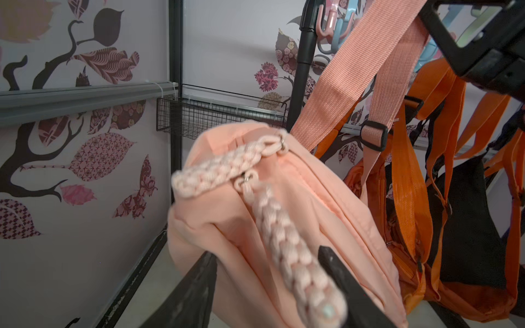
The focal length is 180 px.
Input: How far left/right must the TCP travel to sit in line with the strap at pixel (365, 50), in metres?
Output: 0.098 metres right, approximately.
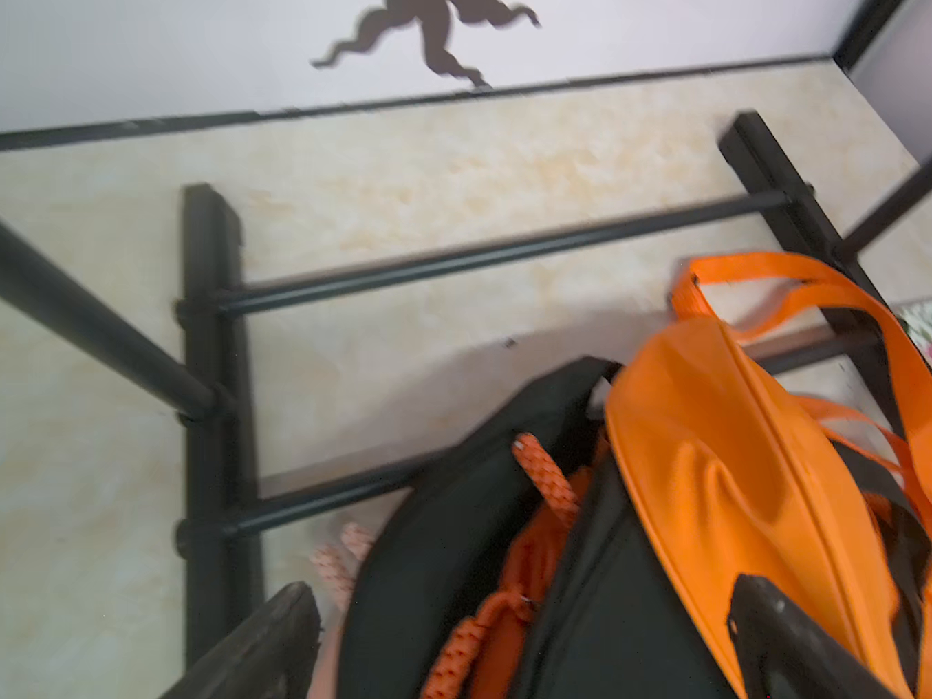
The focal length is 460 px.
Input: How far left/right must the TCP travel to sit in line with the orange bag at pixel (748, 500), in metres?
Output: 0.101 metres right, approximately.
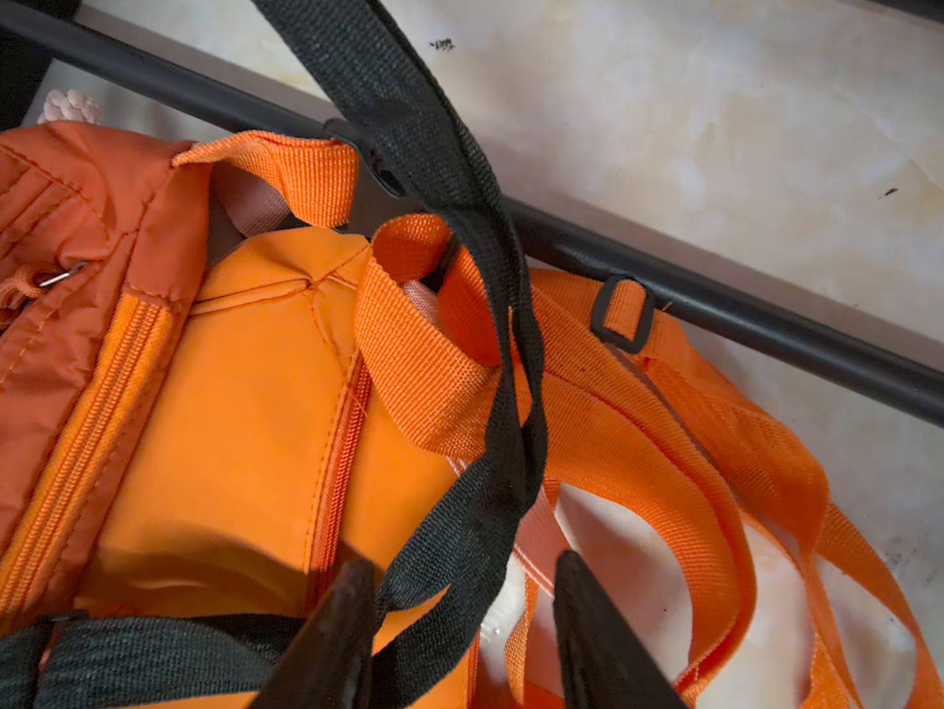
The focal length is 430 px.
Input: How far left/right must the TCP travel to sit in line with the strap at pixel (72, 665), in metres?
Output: 0.137 metres left, approximately.
